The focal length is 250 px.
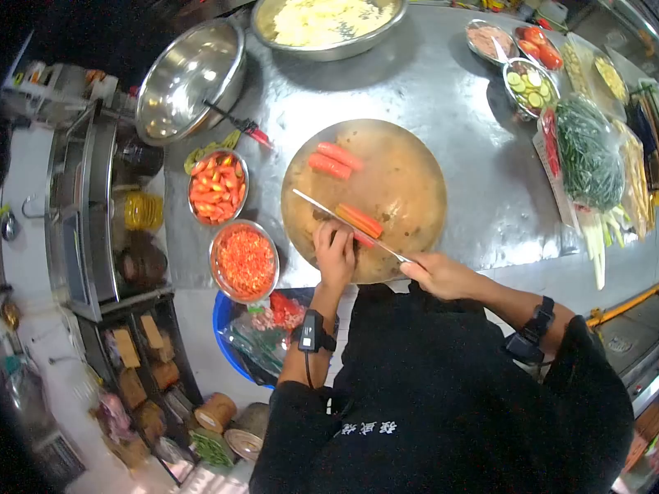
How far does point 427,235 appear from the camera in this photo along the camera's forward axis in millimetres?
478

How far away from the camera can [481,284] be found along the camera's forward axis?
30.3cm

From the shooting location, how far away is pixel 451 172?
487 mm

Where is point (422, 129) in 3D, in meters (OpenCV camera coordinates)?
(0.202, -0.263, 0.490)

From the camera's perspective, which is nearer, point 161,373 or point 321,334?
point 321,334

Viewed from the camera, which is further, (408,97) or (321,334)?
(408,97)

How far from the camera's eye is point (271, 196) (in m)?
0.57

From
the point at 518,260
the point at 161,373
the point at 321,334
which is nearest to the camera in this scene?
the point at 321,334

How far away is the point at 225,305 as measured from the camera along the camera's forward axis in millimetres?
890

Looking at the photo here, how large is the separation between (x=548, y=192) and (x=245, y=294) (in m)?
0.79

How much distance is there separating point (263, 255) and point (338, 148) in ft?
0.96

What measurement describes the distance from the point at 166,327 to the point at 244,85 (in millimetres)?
1432

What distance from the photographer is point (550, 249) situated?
17.79 inches

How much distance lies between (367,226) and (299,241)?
0.15 meters

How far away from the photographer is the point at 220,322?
88.4cm

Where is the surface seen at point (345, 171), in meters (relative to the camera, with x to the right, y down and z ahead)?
(0.031, -0.151, 0.489)

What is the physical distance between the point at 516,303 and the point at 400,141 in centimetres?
37.4

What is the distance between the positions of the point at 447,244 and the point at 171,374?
1.76m

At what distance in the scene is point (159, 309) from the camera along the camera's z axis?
122.1 centimetres

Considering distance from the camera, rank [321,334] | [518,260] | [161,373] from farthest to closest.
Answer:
[161,373] → [518,260] → [321,334]

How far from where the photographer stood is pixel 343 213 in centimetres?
49.6

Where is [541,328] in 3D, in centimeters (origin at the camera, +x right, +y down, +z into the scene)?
(28.7, 11.8, 24.3)
